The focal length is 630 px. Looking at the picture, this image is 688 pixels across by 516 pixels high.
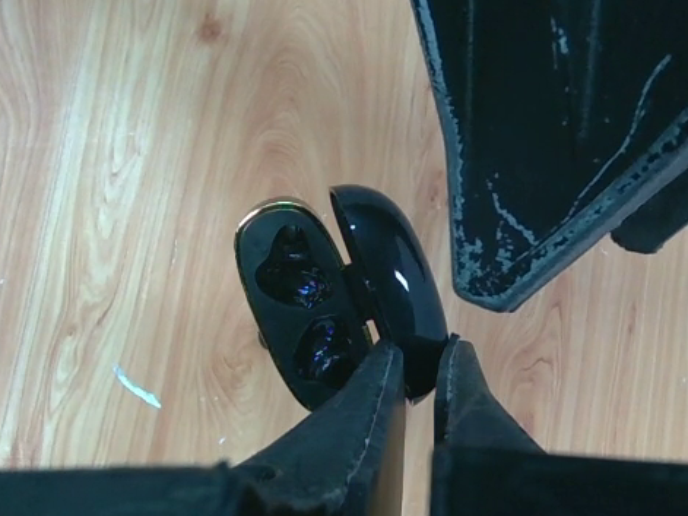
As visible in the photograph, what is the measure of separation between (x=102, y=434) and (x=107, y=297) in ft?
0.245

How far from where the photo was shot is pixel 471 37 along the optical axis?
93 millimetres

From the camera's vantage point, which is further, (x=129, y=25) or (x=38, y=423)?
(x=129, y=25)

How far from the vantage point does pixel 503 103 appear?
0.091 m

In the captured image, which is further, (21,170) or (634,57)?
(21,170)

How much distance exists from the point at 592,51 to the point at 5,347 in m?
0.351

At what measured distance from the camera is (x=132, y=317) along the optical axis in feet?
1.206

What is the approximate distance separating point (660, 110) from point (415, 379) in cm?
6.3

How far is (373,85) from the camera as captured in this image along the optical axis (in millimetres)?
410

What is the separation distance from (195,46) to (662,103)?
35.3cm

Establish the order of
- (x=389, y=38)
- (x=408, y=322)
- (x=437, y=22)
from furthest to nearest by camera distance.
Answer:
(x=389, y=38) → (x=408, y=322) → (x=437, y=22)

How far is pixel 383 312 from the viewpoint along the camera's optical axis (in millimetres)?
139

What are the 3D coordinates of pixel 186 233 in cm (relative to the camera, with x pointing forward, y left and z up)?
(37.7, 8.8, 1.4)

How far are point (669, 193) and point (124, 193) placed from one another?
30.9cm

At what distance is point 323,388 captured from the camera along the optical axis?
0.151 metres

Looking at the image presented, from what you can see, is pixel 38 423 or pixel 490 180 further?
pixel 38 423

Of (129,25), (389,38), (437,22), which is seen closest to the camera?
(437,22)

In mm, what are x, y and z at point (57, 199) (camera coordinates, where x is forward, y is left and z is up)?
(363, 151, 31)

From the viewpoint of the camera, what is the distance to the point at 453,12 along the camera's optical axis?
9.2 centimetres

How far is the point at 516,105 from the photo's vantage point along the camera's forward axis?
0.293 feet

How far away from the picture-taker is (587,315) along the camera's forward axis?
1.439 ft

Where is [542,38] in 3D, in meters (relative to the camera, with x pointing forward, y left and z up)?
(0.082, -0.027, 0.030)

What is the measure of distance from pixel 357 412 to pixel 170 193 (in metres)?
0.302
